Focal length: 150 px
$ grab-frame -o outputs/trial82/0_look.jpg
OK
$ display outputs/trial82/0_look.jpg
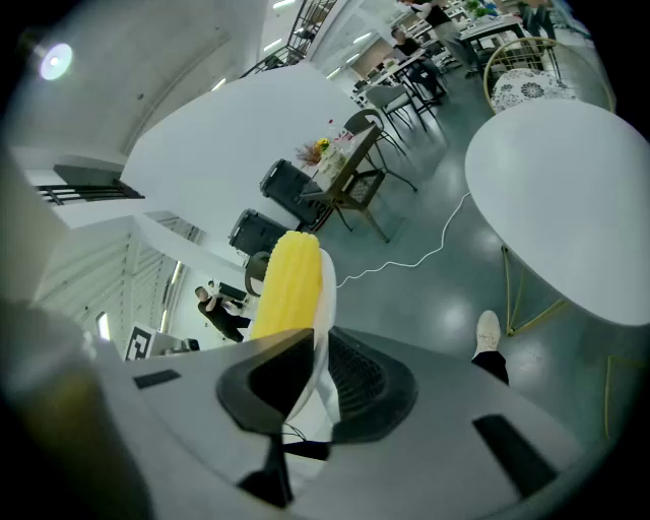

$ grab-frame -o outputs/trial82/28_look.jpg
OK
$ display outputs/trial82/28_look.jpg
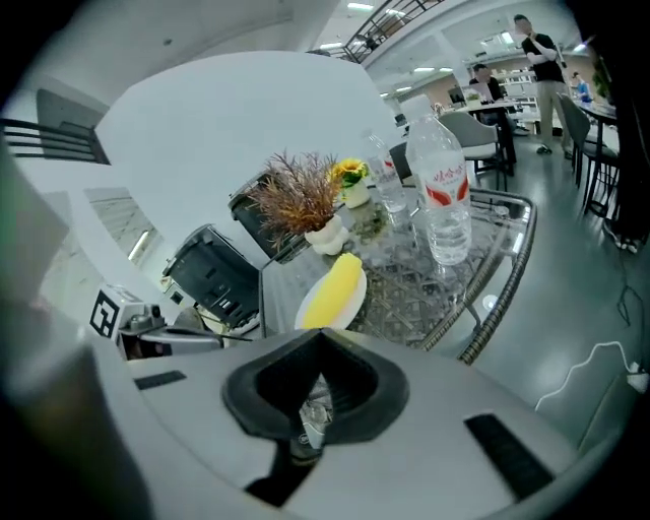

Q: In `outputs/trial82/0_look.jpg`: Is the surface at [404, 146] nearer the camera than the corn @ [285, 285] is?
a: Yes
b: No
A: b
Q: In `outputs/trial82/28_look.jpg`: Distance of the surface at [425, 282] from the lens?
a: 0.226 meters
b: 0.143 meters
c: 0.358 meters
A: a
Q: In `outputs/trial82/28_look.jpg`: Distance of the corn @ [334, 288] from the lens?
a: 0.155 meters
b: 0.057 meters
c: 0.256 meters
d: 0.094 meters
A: c
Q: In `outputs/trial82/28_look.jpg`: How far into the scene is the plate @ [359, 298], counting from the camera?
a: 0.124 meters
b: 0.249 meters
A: b
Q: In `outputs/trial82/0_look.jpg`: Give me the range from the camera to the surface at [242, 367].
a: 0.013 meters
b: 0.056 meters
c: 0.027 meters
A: b
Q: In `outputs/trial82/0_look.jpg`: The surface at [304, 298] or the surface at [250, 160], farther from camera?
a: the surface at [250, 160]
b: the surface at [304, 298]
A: a
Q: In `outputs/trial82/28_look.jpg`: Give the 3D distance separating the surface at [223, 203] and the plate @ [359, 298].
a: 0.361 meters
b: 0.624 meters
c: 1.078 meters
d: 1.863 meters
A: d
